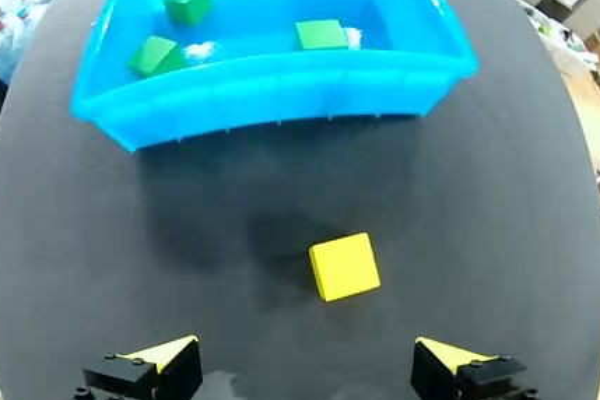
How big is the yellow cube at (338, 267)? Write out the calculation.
Real span ≈ 3.2 cm
Edge pixels: (315, 274), (374, 259)
Apparent span = √((374 − 315)² + (274 − 259)²) = 61 px
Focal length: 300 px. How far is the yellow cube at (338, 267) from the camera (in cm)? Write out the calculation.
Distance = focal length × real span / apparent span = 300 × 3.2 / 61 = 15.7 cm
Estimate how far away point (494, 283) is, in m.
0.189
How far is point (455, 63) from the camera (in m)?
0.124
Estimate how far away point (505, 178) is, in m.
0.201
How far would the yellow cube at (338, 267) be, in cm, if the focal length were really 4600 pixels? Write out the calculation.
Distance = focal length × real span / apparent span = 4600 × 3.2 / 61 = 241.3 cm
